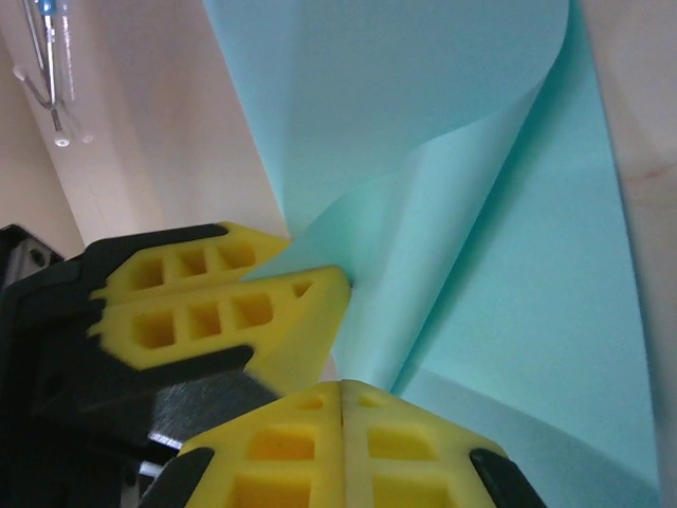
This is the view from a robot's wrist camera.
**Question:** Given 17 cm, is the point at (475, 230) nearer the camera than that? Write 1 for yes and 0 for no.
**Answer:** 1

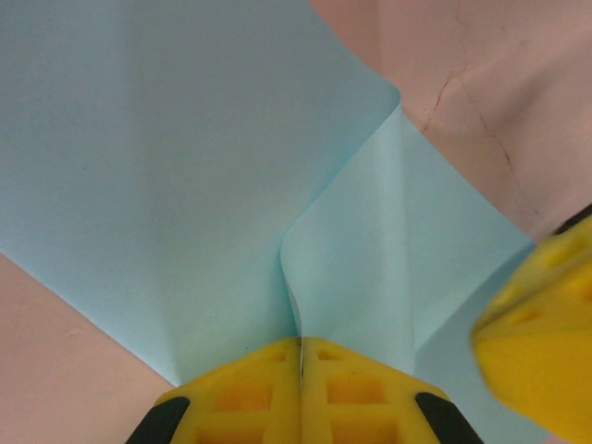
**Question:** Given 6 cm, is the point at (99, 122) nearer the camera than that? Write 1 for yes and 0 for no.
**Answer:** 0

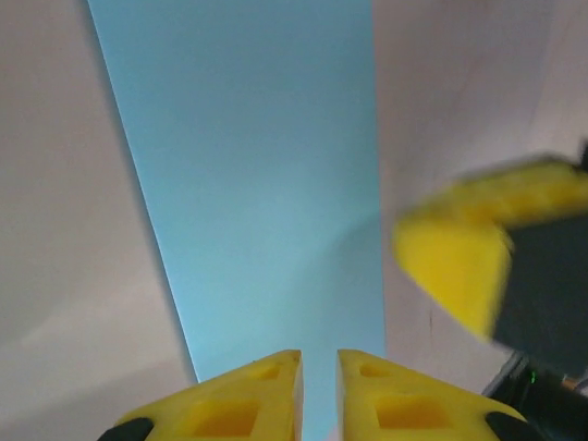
**Question:** Given 60 cm, is the point at (498, 399) nearer the camera than that? Write 1 for yes and 0 for no.
**Answer:** 1

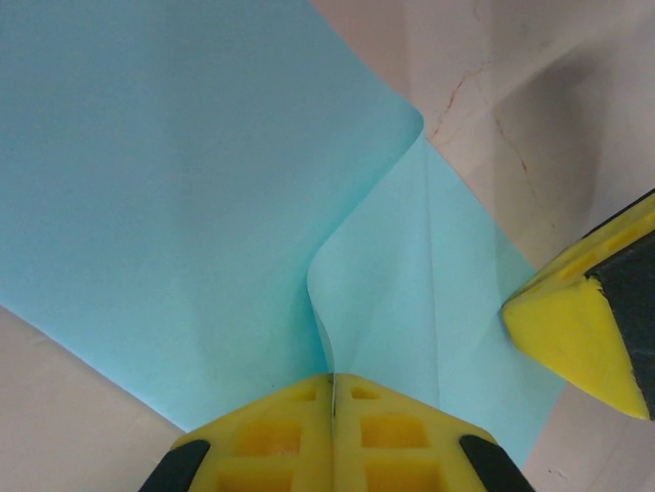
**Question:** Given 16 cm, is the point at (105, 125) nearer the camera than that? Write 1 for yes and 0 for no.
**Answer:** 1

